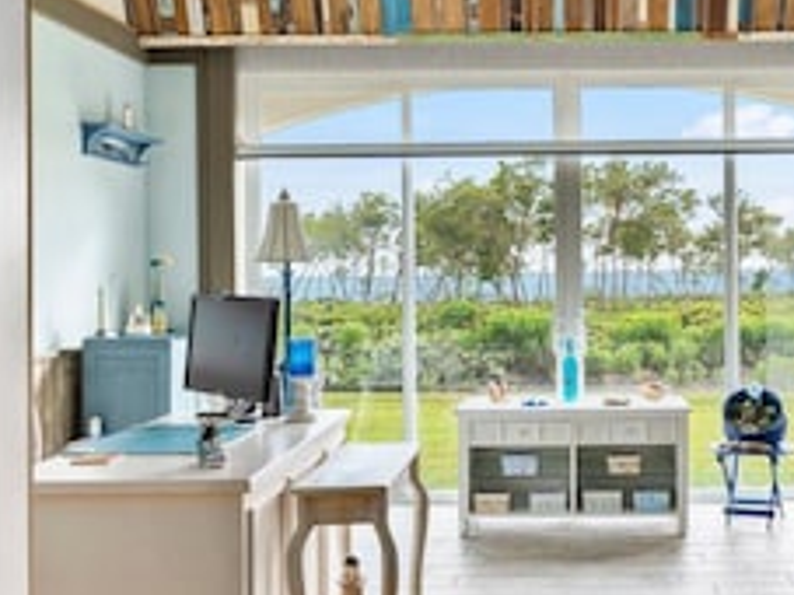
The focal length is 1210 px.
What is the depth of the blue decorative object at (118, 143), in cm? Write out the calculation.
Edge pixels: (79, 126), (155, 146)
True span ≈ 37.4 cm
Span in the image = √((155 − 79)² + (146 − 126)²) = 79 px
Distance from the camera = focal length × true span / span in the image = 1210 × 37.4 / 79 = 572.8 cm
